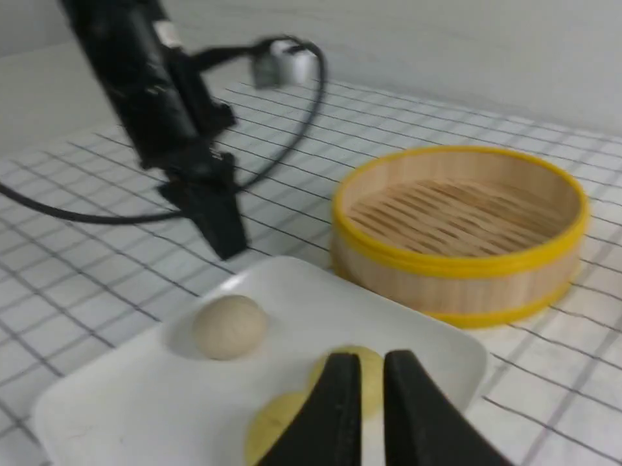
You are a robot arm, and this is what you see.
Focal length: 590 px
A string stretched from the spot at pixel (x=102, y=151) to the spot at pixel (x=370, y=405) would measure 627 mm.
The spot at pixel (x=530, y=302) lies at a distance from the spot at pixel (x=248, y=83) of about 740 mm.
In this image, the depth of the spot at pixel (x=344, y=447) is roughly 80 mm.
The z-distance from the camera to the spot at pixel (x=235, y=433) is 383 mm.
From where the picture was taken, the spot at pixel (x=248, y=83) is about 1054 mm away.
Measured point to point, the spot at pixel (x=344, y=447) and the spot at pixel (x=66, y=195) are 723 mm apart.
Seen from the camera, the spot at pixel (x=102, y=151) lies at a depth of 849 mm.
